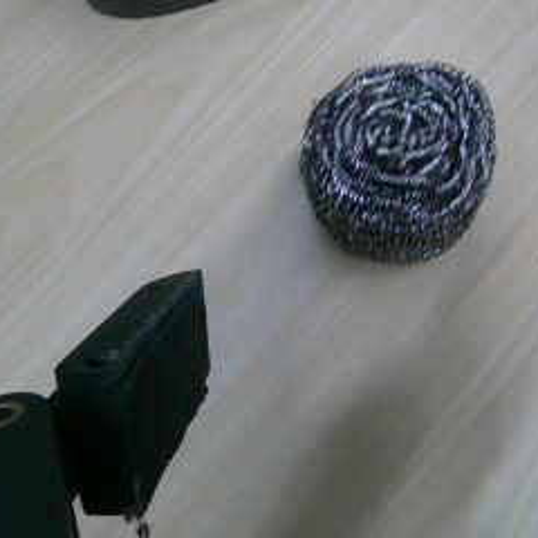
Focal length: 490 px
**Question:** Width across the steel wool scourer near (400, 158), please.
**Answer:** 0.06m

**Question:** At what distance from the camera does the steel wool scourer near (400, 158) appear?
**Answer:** 0.13m

